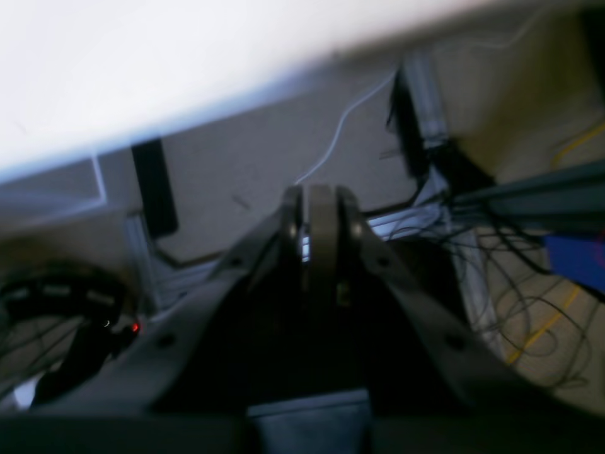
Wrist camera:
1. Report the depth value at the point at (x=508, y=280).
Maybe 0.821 m.
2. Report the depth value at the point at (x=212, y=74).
Maybe 0.148 m.
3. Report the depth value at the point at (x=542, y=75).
Maybe 0.758 m.
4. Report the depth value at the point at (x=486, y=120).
Maybe 0.788 m.
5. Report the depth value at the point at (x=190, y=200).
Maybe 0.884 m.
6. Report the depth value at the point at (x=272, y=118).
Maybe 0.827 m.
